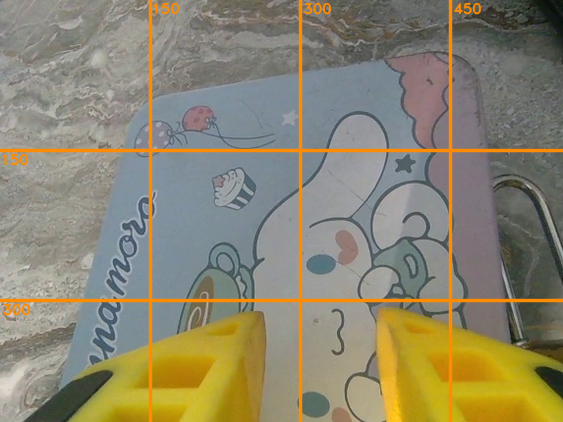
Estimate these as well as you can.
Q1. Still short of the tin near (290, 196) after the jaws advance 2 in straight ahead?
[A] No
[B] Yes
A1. A

